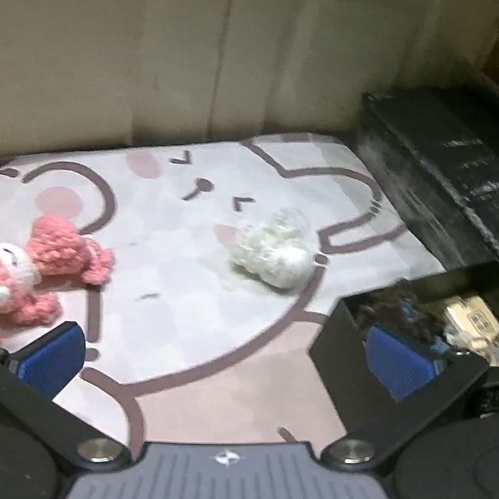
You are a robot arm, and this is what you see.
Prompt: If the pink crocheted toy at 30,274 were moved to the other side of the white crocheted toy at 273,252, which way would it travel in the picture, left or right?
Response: right

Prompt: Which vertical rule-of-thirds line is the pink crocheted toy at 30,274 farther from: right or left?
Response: right

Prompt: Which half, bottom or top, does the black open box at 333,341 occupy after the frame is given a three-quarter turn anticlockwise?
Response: bottom

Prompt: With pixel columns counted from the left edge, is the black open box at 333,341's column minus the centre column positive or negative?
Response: positive

